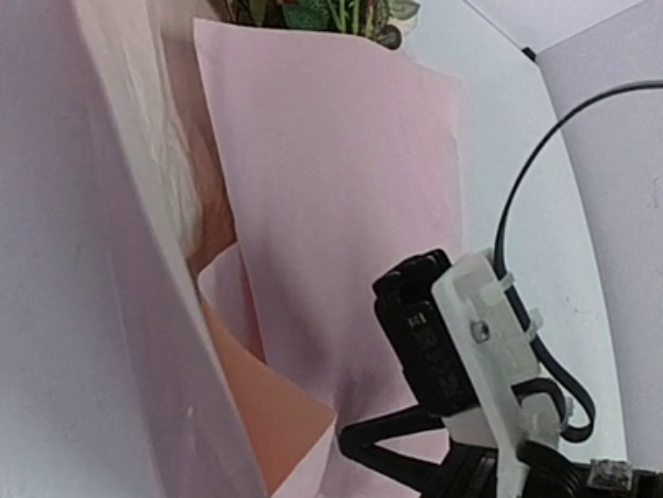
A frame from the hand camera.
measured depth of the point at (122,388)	22.1 centimeters
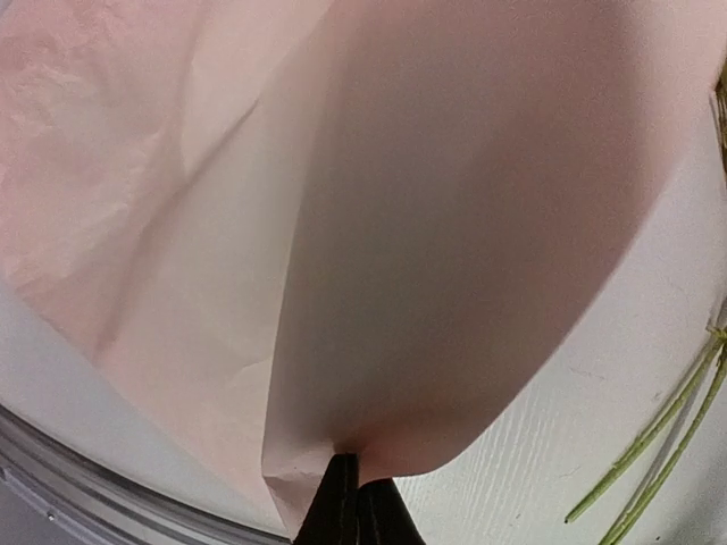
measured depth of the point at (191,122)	20.0 centimeters
